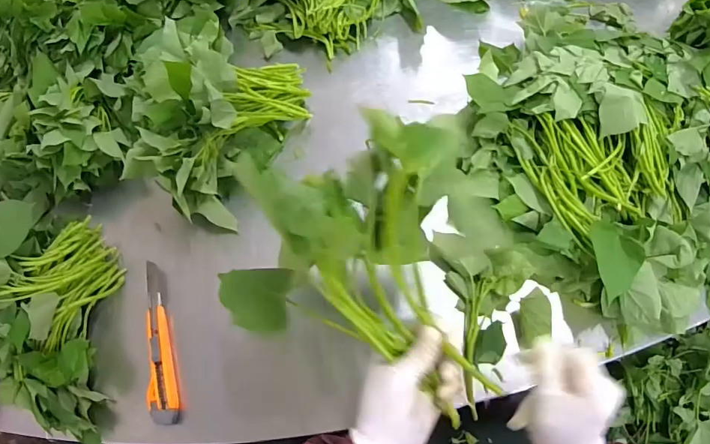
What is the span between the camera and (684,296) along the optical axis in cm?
42.8

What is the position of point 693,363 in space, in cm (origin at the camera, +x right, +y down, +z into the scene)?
(62.6, 30.0, 68.0)

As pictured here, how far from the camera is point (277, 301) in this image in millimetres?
380

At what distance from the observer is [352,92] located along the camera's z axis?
2.307 feet

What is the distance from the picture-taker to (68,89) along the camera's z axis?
1.925 ft

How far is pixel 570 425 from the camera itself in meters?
0.290

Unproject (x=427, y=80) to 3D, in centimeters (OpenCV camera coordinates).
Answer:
(11.5, -23.3, 72.6)

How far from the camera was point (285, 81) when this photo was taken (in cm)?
61.3

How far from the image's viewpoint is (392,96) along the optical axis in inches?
26.88

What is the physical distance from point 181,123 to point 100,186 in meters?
0.216

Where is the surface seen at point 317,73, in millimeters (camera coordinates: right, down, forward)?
(-67, -237, 723)

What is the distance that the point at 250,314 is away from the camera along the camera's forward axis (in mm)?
376

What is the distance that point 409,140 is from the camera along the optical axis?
35.2cm

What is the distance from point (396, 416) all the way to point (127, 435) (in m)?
0.371

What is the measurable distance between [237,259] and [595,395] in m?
0.427
